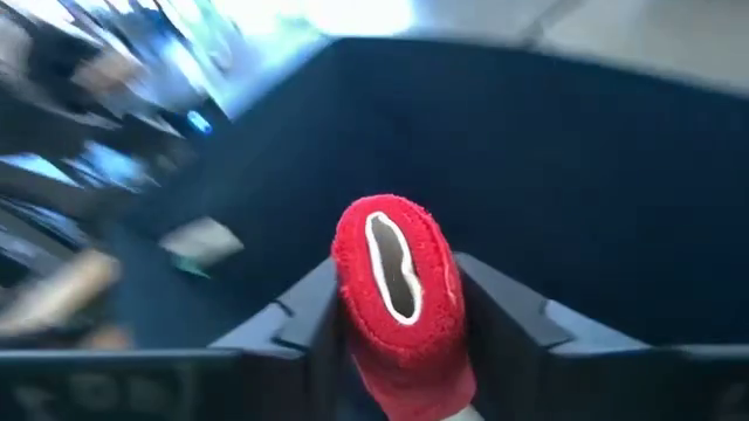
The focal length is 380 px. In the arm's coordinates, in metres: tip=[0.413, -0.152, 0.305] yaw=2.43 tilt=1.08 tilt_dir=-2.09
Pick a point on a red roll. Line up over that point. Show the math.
Red roll: at (392, 275)
Spot straight below the gripper: (409, 276)
Offset right in the image ≈ 0.001 m
Offset up in the image ≈ -0.011 m
Image right, in the arm's axes = (cos(yaw), sin(yaw)) = (cos(2.43), sin(2.43)) = (-0.757, 0.653)
Image up, in the arm's axes = (-sin(yaw), cos(yaw)) = (-0.653, -0.757)
Move = offset right × image right + offset up × image up = 0.001 × (-0.757, 0.653) + (-0.011) × (-0.653, -0.757) = (0.006, 0.009) m
Goal = tip + move = (0.413, -0.152) + (0.006, 0.009) = (0.419, -0.143) m
Distance to move = √(0.006² + 0.009²) = 0.011 m
Lined up before moving (within 0.02 m)? 0.011 < 0.02, so yes
